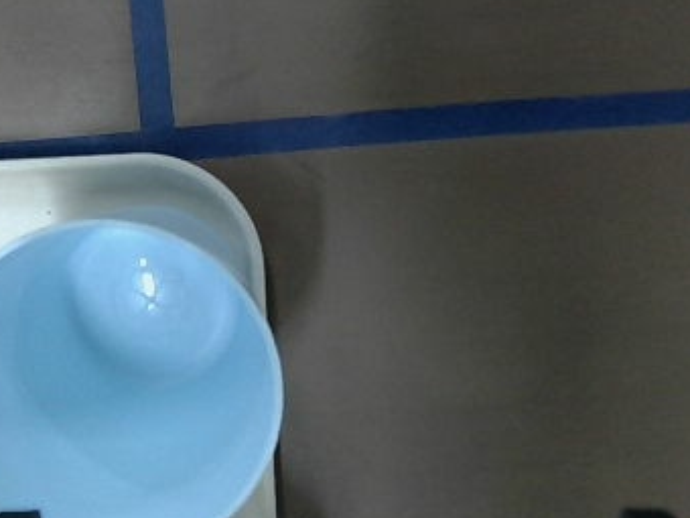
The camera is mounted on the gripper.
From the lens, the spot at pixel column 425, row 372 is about 29.5 cm away.
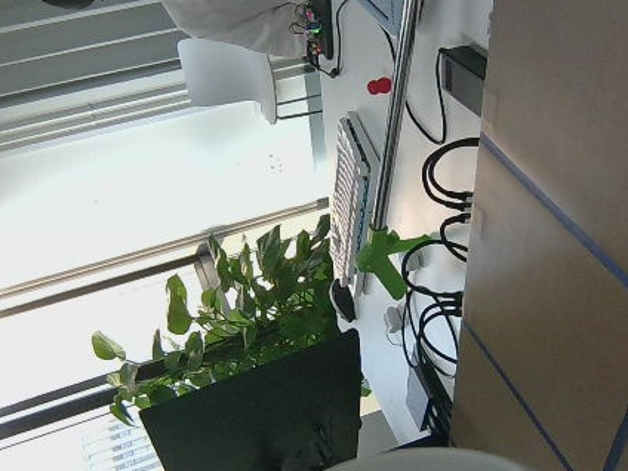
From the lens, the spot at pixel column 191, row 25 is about 148.9 cm away.
